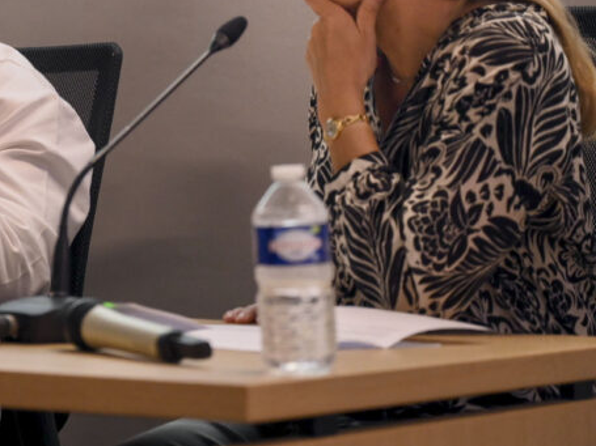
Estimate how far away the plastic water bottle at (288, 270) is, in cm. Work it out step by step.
Endpoints: (288, 164), (299, 375)
True size ≈ 20.1 cm
Apparent size = sqrt((299 - 288)^2 + (375 - 164)^2) = 211 px
Focal length ≈ 3640 px
Depth = focal length * true size / apparent size = 3640 * 20.1 / 211 = 346.7 cm
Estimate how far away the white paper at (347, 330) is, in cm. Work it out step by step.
Endpoints: (196, 332), (486, 328)
True size ≈ 29.4 cm
Apparent size = sqrt((486 - 196)^2 + (332 - 328)^2) = 290 px
Depth = focal length * true size / apparent size = 3640 * 29.4 / 290 = 369.0 cm
